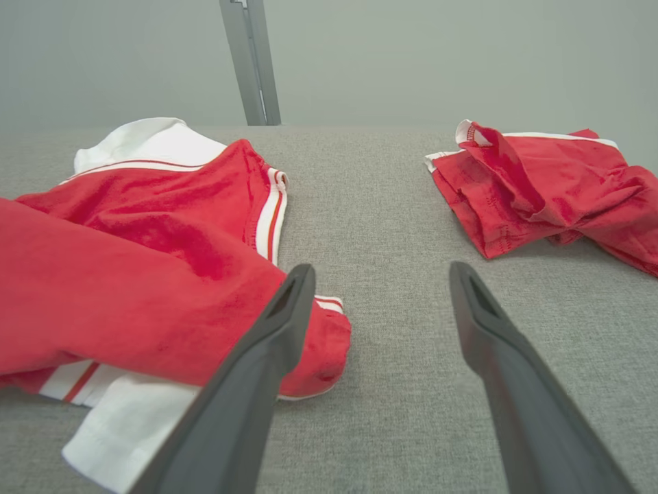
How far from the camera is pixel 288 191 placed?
11.71 inches

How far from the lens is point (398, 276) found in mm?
225

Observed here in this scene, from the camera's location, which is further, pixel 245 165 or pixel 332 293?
pixel 245 165

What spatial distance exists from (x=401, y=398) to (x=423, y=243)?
0.114 m

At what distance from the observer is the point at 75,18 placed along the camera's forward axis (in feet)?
1.988

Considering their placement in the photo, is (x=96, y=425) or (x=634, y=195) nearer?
(x=96, y=425)

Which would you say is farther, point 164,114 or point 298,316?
point 164,114

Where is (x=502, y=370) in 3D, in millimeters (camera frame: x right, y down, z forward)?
(38, 27, 70)

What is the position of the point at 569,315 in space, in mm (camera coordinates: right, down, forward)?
(152, 44, 197)

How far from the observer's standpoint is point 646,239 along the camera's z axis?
205mm

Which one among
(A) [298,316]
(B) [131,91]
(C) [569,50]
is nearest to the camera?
(A) [298,316]

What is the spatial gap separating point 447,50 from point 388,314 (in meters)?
0.590

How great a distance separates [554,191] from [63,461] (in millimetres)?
314

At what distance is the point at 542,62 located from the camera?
23.45 inches

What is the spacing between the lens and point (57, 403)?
0.599ft

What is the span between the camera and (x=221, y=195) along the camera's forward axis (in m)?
0.262

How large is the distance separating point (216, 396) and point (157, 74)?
756 millimetres

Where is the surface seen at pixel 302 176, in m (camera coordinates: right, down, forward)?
(-0.023, -0.064, 0.315)

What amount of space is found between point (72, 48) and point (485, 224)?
78.6cm

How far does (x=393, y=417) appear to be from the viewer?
0.543 ft

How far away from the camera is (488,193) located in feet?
0.764

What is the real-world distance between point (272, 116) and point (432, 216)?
0.536m

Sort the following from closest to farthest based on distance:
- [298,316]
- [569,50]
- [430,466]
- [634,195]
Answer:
[298,316] < [430,466] < [634,195] < [569,50]
